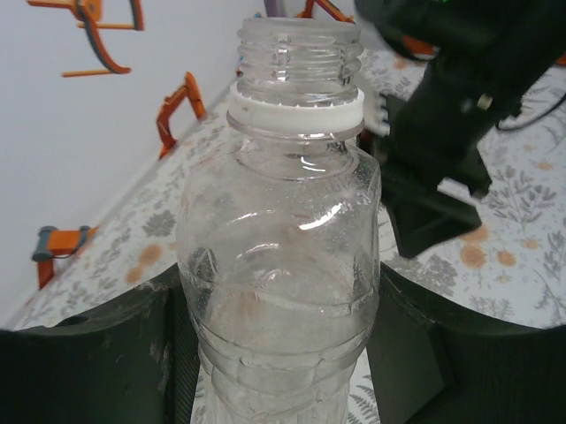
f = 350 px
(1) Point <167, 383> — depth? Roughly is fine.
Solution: approximately 9cm
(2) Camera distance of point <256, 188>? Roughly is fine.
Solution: approximately 9cm
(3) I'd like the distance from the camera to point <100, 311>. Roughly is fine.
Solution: approximately 8cm
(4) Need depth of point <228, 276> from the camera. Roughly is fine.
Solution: approximately 9cm
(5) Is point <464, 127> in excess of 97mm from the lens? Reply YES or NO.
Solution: YES
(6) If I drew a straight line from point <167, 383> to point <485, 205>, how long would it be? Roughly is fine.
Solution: approximately 51cm
